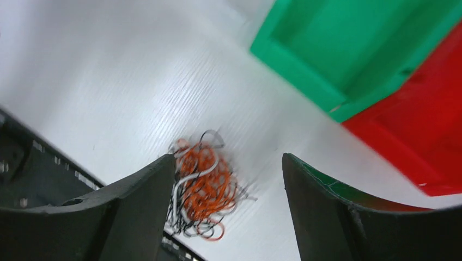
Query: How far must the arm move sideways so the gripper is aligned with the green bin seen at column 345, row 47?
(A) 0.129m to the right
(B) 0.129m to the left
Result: (A)
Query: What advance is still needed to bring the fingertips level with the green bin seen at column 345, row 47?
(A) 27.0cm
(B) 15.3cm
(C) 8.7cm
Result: (B)
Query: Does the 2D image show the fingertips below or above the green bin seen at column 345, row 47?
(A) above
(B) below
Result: (B)
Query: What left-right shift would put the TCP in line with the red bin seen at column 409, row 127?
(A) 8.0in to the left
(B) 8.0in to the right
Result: (B)
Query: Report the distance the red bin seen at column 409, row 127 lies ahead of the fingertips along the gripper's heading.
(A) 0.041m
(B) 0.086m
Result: (B)
